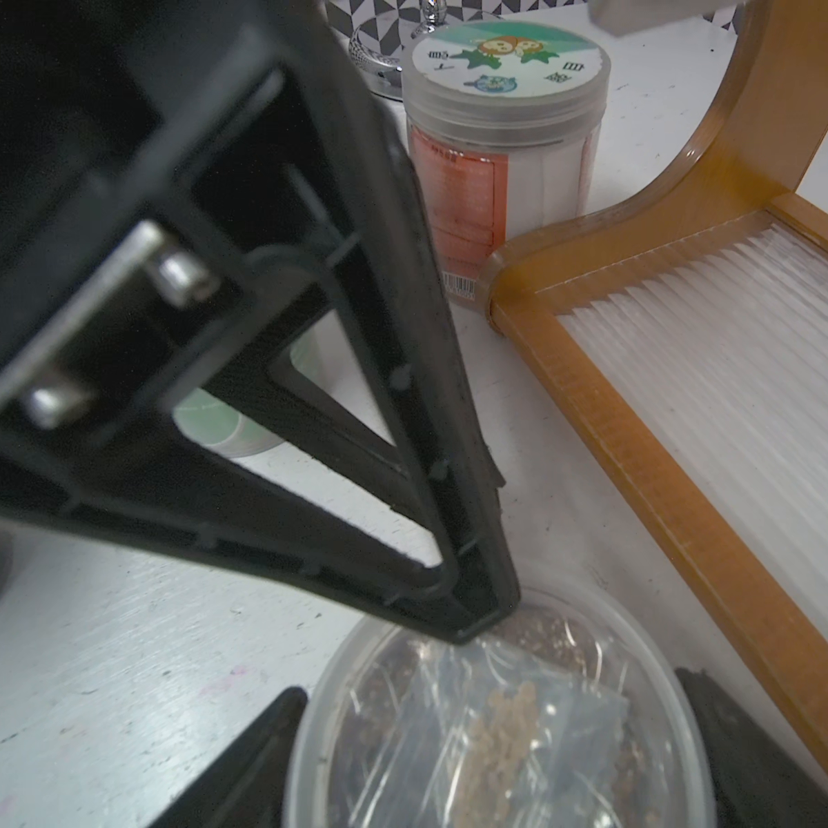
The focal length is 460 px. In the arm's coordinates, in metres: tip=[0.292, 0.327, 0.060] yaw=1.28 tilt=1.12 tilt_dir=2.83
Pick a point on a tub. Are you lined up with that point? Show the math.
Tub: at (501, 746)
Going straight down, the gripper lands at: (481, 696)
Gap right in the image ≈ 0.004 m
Gap up in the image ≈ -0.008 m
Image right, in the arm's axes = (cos(yaw), sin(yaw)) = (cos(1.28), sin(1.28)) = (0.287, 0.958)
Image up, in the arm's axes = (-sin(yaw), cos(yaw)) = (-0.958, 0.287)
Move = gap right × image right + gap up × image up = 0.004 × (0.287, 0.958) + (-0.008) × (-0.958, 0.287) = (0.009, 0.002) m
Goal = tip + move = (0.292, 0.327) + (0.009, 0.002) = (0.301, 0.329) m
Length of the move = √(0.009² + 0.002²) = 0.009 m
Lined up (within 0.02 m)? 0.009 < 0.02, so yes
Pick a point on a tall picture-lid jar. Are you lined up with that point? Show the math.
Tall picture-lid jar: at (508, 129)
Going straight down, the gripper lands at: (481, 696)
Gap right in the image ≈ 0.013 m
Gap up in the image ≈ 0.171 m
Image right, in the arm's axes = (cos(yaw), sin(yaw)) = (cos(1.28), sin(1.28)) = (0.287, 0.958)
Image up, in the arm's axes = (-sin(yaw), cos(yaw)) = (-0.958, 0.287)
Move = gap right × image right + gap up × image up = 0.013 × (0.287, 0.958) + 0.171 × (-0.958, 0.287) = (-0.160, 0.062) m
Goal = tip + move = (0.292, 0.327) + (-0.160, 0.062) = (0.132, 0.389) m
Length of the move = √((-0.160)² + 0.062²) = 0.172 m
Lined up (within 0.02 m)? 0.172 ≥ 0.02, so no
